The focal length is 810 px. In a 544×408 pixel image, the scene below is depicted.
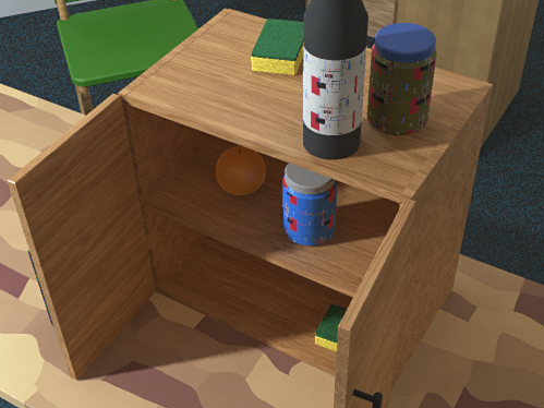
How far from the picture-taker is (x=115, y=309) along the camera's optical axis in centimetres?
136.3

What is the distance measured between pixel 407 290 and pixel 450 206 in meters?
0.152

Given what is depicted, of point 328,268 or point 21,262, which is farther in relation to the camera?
point 21,262

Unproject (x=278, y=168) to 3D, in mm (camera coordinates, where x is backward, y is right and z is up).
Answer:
(-1378, 11, 60)

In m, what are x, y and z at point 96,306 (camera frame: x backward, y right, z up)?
(-1.308, -0.284, -0.165)

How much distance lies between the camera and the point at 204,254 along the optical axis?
4.992 feet

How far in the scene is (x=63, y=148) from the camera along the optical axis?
1.106 metres

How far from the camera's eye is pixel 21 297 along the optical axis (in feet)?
4.822

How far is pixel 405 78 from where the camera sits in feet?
3.377

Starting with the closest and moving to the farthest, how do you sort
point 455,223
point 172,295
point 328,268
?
point 328,268 → point 455,223 → point 172,295

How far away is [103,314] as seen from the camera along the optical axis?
52.54 inches

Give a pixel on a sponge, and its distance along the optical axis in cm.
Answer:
(279, 47), 121.1 cm

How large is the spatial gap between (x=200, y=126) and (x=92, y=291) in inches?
13.55

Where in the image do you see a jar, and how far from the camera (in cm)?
(401, 79), 103.1 cm

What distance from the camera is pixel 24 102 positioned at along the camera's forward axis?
6.331ft

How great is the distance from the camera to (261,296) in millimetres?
1442

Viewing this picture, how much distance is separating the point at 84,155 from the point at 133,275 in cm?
30.0

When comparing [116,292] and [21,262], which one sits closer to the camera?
[116,292]

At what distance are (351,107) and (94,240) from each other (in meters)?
0.470
